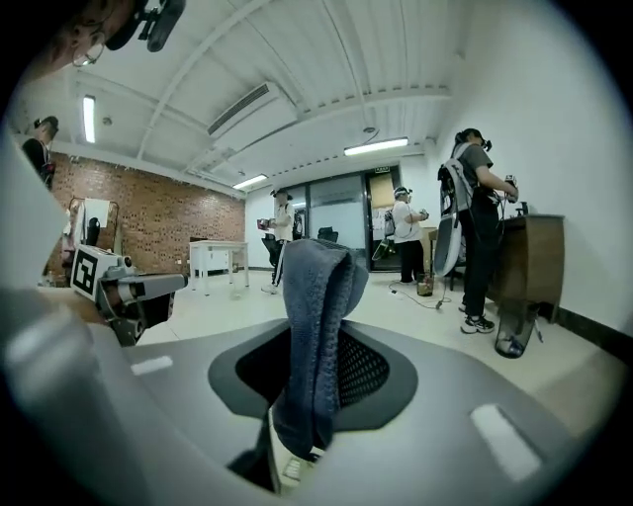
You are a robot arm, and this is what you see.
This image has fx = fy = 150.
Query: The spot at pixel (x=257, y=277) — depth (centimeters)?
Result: approx. 332.1 centimeters
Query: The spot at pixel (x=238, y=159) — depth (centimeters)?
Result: approx. 304.9 centimeters
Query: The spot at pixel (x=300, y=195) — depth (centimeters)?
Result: approx. 441.3 centimeters
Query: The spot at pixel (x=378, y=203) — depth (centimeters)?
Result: approx. 357.1 centimeters
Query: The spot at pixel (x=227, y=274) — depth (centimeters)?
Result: approx. 368.1 centimeters
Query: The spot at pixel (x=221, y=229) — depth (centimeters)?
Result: approx. 395.6 centimeters
